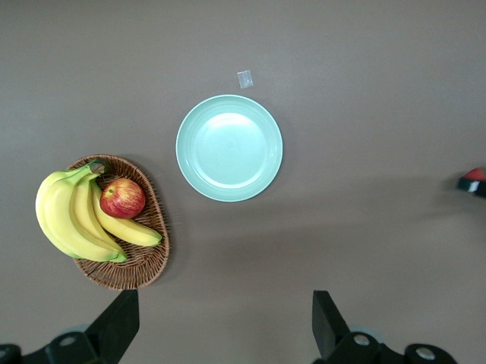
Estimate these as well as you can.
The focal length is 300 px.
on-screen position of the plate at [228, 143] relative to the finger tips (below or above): above
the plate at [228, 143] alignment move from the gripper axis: 2.1 centimeters to the left and 10.6 centimeters up
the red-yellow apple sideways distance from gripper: 20.6 centimeters to the left
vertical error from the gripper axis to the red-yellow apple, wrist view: 0.4 centimeters up
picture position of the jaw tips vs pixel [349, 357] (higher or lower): higher
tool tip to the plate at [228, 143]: 41.9 centimeters
